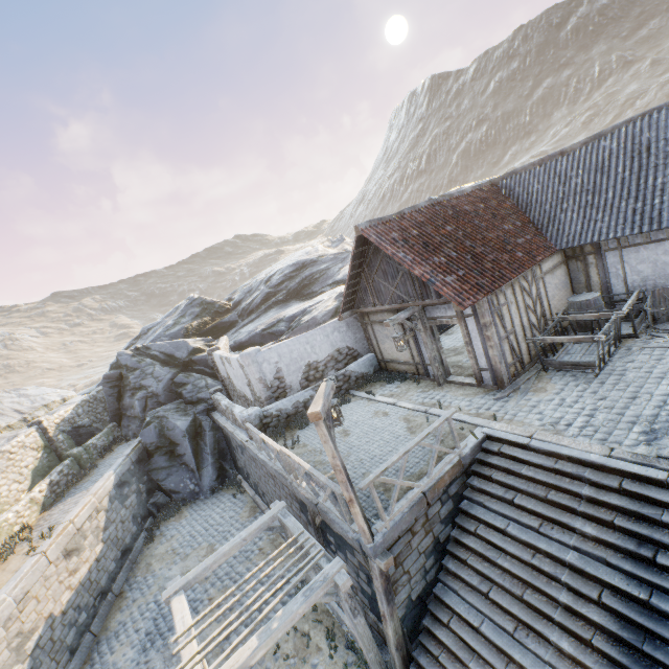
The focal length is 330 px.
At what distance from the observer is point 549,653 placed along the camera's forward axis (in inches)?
222

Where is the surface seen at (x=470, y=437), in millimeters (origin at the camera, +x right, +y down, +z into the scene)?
(3450, 2604, 8461)

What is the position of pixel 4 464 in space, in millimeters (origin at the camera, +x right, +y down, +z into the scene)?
(-13726, 5416, 13922)

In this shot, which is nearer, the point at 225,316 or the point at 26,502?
the point at 26,502

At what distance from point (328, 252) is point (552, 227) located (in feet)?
66.8

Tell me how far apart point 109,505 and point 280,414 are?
8435mm

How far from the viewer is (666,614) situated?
493cm

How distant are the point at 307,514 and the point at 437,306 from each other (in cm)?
737

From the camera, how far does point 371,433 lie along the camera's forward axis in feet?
34.0

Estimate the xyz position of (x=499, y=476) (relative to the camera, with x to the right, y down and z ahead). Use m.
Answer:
(3.77, 3.25, 7.67)

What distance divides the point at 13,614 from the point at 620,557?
14526mm

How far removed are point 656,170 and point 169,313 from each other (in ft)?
99.4

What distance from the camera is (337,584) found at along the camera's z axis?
20.8ft

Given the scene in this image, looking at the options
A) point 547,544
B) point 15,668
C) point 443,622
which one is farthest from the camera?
point 15,668

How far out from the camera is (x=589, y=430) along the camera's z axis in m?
7.27

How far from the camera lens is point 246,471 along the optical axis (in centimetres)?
1538

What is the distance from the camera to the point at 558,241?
445 inches

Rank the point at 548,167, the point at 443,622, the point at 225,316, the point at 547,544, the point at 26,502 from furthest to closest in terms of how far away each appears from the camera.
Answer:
1. the point at 225,316
2. the point at 26,502
3. the point at 548,167
4. the point at 443,622
5. the point at 547,544

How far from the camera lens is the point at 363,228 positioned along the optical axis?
10.7 metres

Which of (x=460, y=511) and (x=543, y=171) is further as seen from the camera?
(x=543, y=171)

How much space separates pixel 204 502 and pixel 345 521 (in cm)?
1216

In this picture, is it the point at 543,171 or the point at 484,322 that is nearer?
the point at 484,322

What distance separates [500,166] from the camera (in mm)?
77250
